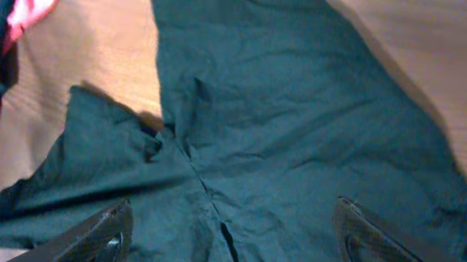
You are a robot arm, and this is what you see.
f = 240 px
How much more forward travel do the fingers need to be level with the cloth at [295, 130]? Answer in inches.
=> Roughly 7.6 inches
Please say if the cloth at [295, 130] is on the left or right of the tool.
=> Right
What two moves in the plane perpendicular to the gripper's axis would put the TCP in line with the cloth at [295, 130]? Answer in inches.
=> Right by 3.1 inches / down by 2.0 inches
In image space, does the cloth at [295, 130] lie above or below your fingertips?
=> Above
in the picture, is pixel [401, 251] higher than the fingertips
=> No
